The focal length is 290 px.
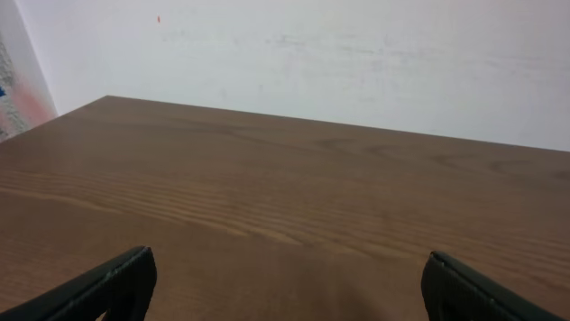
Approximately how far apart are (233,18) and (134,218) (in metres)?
0.46

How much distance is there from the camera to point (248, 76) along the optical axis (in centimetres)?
66.7

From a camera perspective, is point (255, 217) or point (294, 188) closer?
point (255, 217)

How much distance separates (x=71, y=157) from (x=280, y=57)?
1.409 ft

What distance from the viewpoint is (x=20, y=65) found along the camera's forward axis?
0.73m

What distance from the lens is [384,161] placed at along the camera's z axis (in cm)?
48.9

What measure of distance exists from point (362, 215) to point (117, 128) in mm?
484

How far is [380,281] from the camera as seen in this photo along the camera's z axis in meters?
0.29

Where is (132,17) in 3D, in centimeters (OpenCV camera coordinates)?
(-34.9, -32.6, 66.5)

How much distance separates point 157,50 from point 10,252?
0.53 metres

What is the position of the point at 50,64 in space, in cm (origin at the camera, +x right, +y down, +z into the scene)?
(-62.0, -25.4, 77.3)

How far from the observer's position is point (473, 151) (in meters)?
0.53

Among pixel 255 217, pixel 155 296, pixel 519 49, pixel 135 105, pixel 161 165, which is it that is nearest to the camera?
pixel 155 296

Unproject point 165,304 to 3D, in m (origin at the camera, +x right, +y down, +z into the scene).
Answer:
(-0.106, 0.127, 0.258)

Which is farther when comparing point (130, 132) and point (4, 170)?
point (130, 132)

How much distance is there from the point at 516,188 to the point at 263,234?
1.279 feet

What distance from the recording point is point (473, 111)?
1.932ft

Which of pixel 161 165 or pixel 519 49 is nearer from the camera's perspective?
pixel 161 165

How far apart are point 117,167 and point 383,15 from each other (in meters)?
0.54

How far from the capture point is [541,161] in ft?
1.68

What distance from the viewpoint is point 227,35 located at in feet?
2.09

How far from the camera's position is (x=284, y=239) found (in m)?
0.33

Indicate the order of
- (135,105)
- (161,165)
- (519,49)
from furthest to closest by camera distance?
(135,105), (519,49), (161,165)
